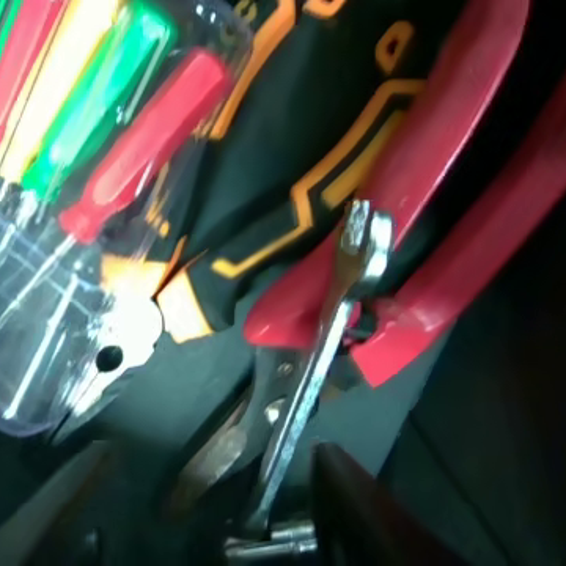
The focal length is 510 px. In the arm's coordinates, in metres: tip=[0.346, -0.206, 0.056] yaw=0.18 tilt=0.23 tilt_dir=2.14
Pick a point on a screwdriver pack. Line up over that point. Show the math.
Screwdriver pack: at (73, 88)
Where the gripper would land: (234, 340)
Gap right in the image ~ -0.036 m
Gap up in the image ~ 0.070 m
Image right, in the arm's axes = (cos(yaw), sin(yaw)) = (cos(0.18), sin(0.18)) = (0.984, 0.179)
Image up, in the arm's axes = (-sin(yaw), cos(yaw)) = (-0.179, 0.984)
Move = gap right * image right + gap up * image up = -0.036 * (0.984, 0.179) + 0.070 * (-0.179, 0.984) = (-0.048, 0.062) m
New position = tip + move = (0.346, -0.206) + (-0.048, 0.062) = (0.298, -0.144) m
Length of the move = sqrt((-0.048)**2 + 0.062**2) = 0.078 m
Lined up already (within 0.02 m)? 0.078 >= 0.02, so no
